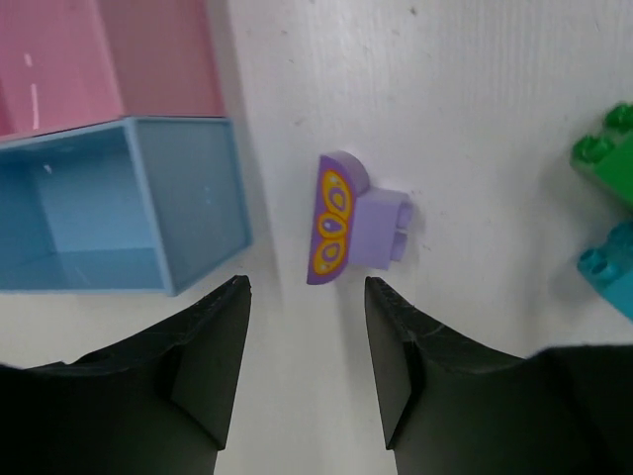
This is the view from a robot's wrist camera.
From which side should air be blown at the adjoining light blue bin at pixel 129,205 to move it toward the photo's middle, right or left?
left
If you push the adjoining light blue bin at pixel 129,205 toward the centre of the photo, on which side of it are you, left or right?
left
